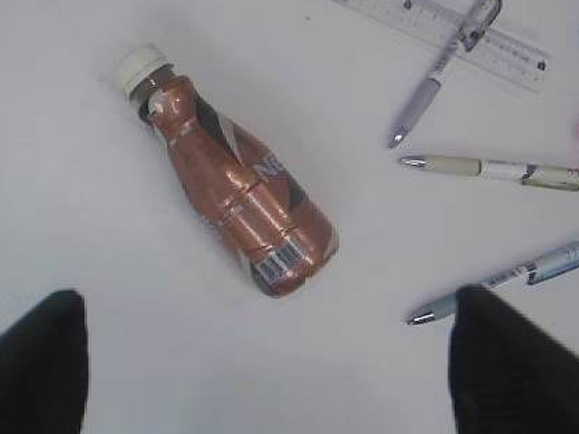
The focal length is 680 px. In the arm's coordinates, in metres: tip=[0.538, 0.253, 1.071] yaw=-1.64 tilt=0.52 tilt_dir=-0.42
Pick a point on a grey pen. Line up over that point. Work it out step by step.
Grey pen: at (476, 22)
Going straight down, the gripper lands at: (166, 268)
Offset right in the image: about 0.206 m
Offset up in the image: about 0.168 m
Image right, in the arm's axes = (cos(yaw), sin(yaw)) = (cos(-1.64), sin(-1.64)) = (-0.069, -0.998)
Image up, in the arm's axes = (-sin(yaw), cos(yaw)) = (0.998, -0.069)
Move = offset right * image right + offset up * image up = 0.206 * (-0.069, -0.998) + 0.168 * (0.998, -0.069) = (0.153, -0.217) m
Target = tip + move = (0.538, 0.253) + (0.153, -0.217) = (0.691, 0.036) m
Distance to move = sqrt(0.153^2 + (-0.217)^2) = 0.266 m
Lined up before the move (within 0.02 m)? 0.266 >= 0.02, so no
